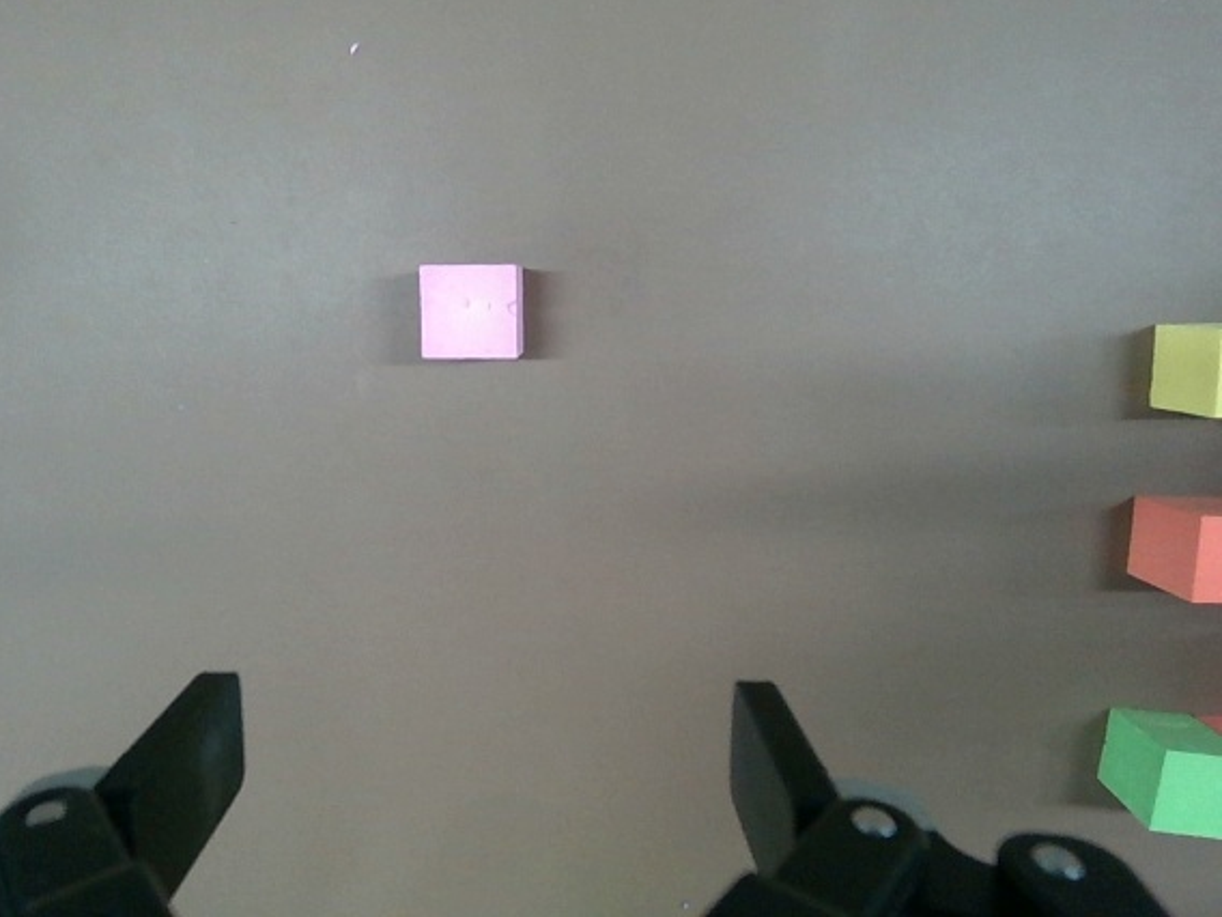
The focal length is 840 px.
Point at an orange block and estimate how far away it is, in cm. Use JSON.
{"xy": [1175, 530], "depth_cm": 56.2}
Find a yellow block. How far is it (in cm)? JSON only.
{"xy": [1186, 377], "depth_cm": 55.7}
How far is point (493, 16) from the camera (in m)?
0.568
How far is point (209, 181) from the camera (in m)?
0.586
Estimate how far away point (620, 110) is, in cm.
57.5
